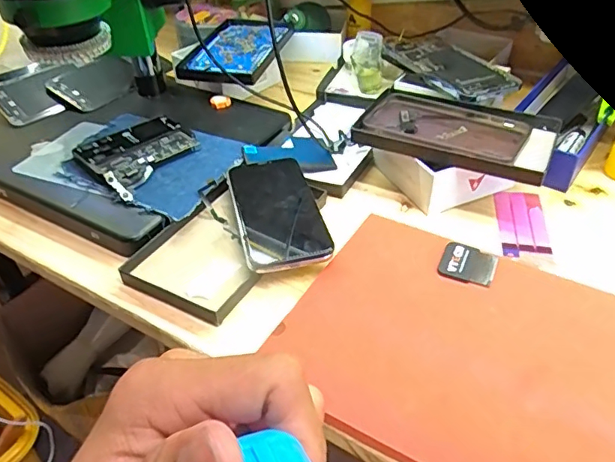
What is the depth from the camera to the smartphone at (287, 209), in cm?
45.9
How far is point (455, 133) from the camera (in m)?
0.485
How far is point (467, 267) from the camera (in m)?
0.418
